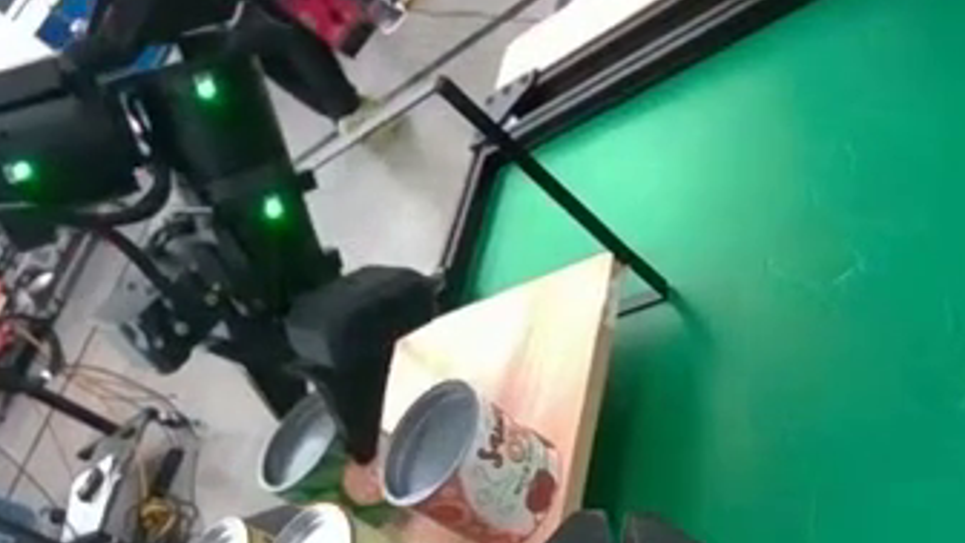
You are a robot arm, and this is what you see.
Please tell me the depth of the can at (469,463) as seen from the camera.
40.1 cm.

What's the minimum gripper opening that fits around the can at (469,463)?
5.7 cm.

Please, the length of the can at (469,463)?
8.4 cm.

